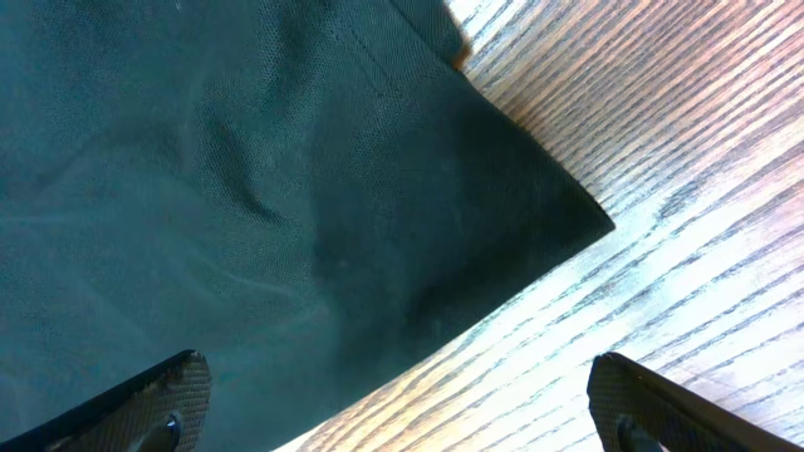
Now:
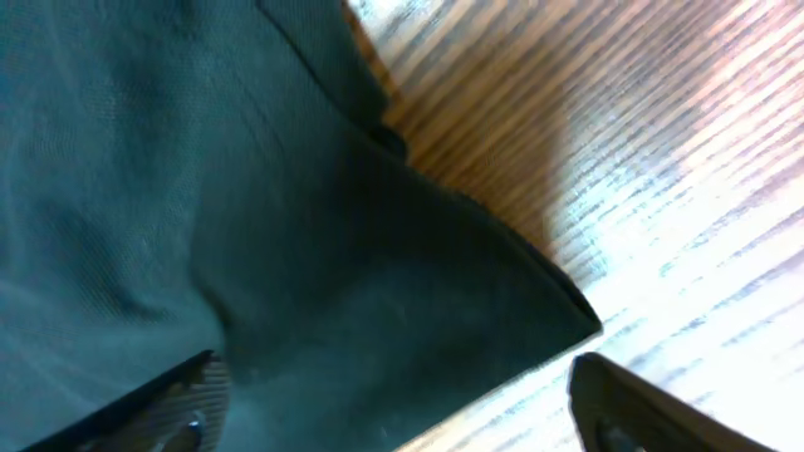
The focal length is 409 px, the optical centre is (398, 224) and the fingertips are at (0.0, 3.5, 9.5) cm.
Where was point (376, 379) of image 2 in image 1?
[433, 279]
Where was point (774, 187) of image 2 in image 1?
[747, 145]
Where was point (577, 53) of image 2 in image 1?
[593, 42]
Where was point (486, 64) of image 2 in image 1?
[527, 51]
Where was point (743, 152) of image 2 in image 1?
[720, 117]
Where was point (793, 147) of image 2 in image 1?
[759, 114]
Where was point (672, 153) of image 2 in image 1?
[666, 117]
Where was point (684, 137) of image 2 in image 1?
[674, 105]
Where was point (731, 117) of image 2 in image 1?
[710, 90]
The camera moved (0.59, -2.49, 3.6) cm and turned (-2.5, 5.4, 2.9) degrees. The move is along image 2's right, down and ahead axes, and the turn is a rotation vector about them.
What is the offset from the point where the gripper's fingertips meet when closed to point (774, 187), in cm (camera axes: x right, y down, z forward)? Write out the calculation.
Same point in image 1: (747, 145)
Lens distortion: small
With the camera's turn undone = (747, 145) rotated by (2.5, -5.4, -2.9) degrees = (684, 117)
Shift in x = 684 − 774 = -90 px
Pixels from centre = 684 − 398 = 286 px
Depth = (focal length × move right − pixels from centre × move ahead) ÷ shift = (409 × 0.59 − 286 × 3.6) ÷ (-90) = (241.31 − 1029.6) ÷ (-90) = -788.29 ÷ (-90) = 8.8 cm
Right of the camera = (x − centre x) × depth ÷ focal length = (774 − 398) × 8.8 ÷ 409 = 8.1 cm
Down from the camera = (y − centre y) × depth ÷ focal length = (187 − 224) × 8.8 ÷ 409 = -0.8 cm
Offset = (right, down, depth) − fingertips = (8.1, -0.8, 8.8) − (0.0, 3.5, 9.5) = (8.1, -4.3, -0.7) cm
Between the fingers? no
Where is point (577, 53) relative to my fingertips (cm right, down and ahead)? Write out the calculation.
Same point in image 1: (593, 42)
Lens distortion: small
With the camera's turn undone = (593, 42) rotated by (2.5, -5.4, -2.9) degrees = (542, 19)
Shift in x = 542 − 577 = -35 px
Pixels from centre = 542 − 398 = 144 px
Depth = (focal length × move right − pixels from centre × move ahead) ÷ shift = (409 × 0.59 − 144 × 3.6) ÷ (-35) = (241.31 − 518.4) ÷ (-35) = -277.09 ÷ (-35) = 7.9 cm
Right of the camera = (x − centre x) × depth ÷ focal length = (577 − 398) × 7.9 ÷ 409 = 3.5 cm
Down from the camera = (y − centre y) × depth ÷ focal length = (53 − 224) × 7.9 ÷ 409 = -3.3 cm
Offset = (right, down, depth) − fingertips = (3.5, -3.3, 7.9) − (0.0, 3.5, 9.5) = (3.5, -6.8, -1.6) cm
Between the fingers? no
